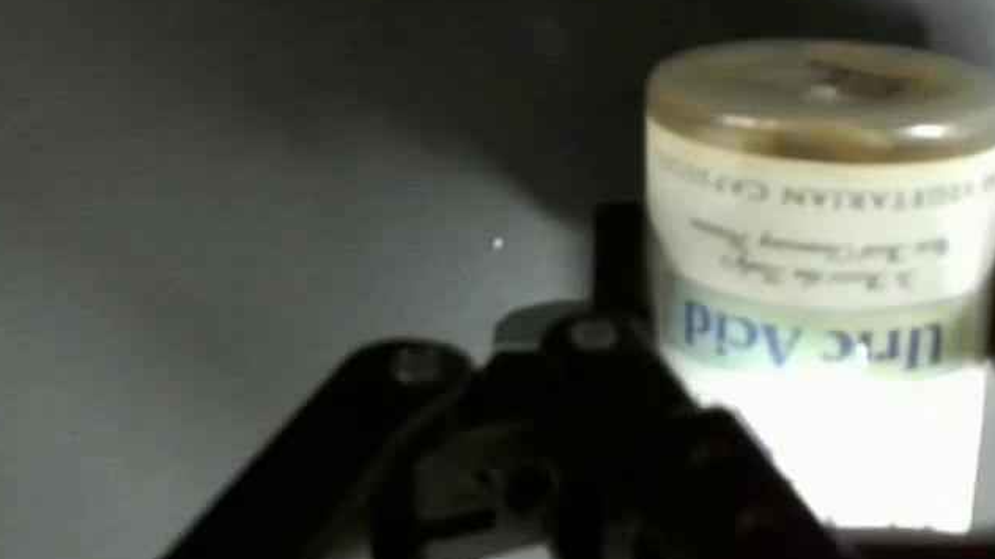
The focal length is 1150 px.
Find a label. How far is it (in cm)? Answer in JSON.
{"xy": [843, 238], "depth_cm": 14.0}
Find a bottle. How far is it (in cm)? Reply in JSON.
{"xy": [830, 147], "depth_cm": 13.8}
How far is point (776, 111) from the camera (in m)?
0.143
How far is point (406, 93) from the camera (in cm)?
18.4
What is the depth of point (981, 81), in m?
0.157
